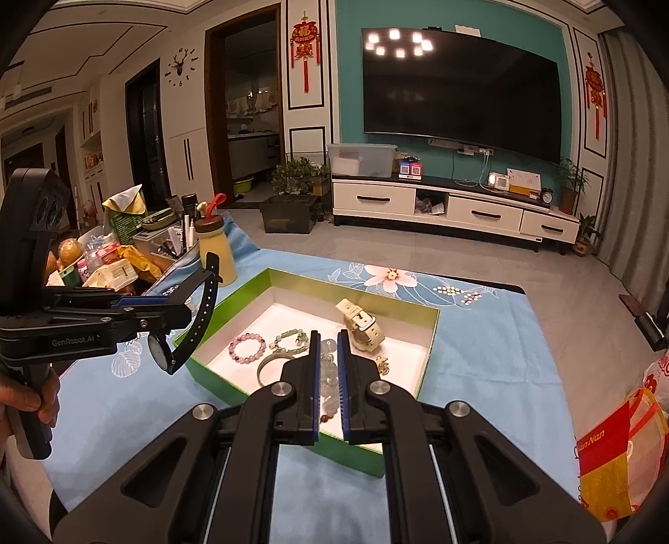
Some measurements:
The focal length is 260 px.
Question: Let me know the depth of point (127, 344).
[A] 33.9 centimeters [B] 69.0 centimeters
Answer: A

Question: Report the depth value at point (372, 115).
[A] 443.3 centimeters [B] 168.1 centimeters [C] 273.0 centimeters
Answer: B

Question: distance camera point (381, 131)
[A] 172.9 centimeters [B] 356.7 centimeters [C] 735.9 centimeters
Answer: A

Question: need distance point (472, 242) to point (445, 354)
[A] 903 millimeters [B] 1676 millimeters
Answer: B

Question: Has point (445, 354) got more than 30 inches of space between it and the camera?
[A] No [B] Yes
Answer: A

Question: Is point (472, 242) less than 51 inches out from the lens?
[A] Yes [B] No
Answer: B

